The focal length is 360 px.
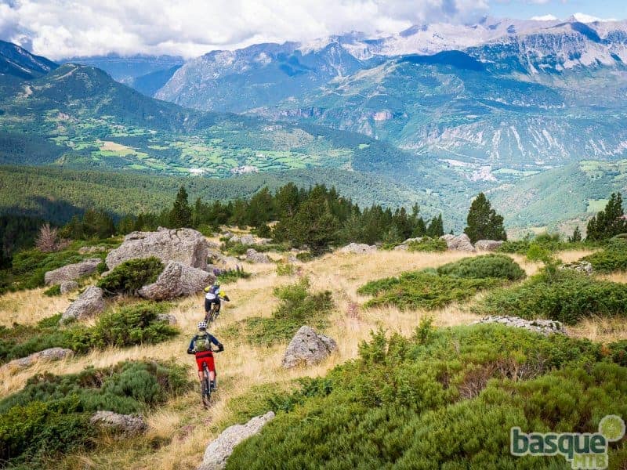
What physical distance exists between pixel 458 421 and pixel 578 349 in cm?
320

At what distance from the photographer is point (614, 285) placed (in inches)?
421

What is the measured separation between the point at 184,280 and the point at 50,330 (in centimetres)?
680

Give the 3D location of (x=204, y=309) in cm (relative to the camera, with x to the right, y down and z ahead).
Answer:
(-553, 374, 1831)

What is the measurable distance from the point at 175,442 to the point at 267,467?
3546 mm

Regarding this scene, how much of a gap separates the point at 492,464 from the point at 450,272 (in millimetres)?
16215

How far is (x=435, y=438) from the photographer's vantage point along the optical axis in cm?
432

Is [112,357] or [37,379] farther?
[112,357]

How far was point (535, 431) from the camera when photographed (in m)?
4.16

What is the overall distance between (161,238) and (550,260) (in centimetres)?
2438

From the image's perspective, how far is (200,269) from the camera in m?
24.8

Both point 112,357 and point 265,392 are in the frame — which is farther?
point 112,357

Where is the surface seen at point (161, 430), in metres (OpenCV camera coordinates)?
(-3.26, 4.20, 7.78)

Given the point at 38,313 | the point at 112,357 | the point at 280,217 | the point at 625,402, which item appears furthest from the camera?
the point at 280,217

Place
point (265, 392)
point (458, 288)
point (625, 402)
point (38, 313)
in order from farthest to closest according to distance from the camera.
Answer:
1. point (38, 313)
2. point (458, 288)
3. point (265, 392)
4. point (625, 402)

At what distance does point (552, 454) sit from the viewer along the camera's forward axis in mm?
3834

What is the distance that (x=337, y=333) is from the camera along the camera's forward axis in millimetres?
12945

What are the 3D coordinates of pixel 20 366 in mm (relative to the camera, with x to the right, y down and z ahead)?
(-9623, 4316, 11906)

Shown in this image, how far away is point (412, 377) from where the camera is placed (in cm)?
582

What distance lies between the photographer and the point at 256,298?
1964 cm

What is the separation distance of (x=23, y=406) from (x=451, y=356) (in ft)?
28.8

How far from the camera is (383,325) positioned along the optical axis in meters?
12.6

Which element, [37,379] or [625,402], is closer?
[625,402]
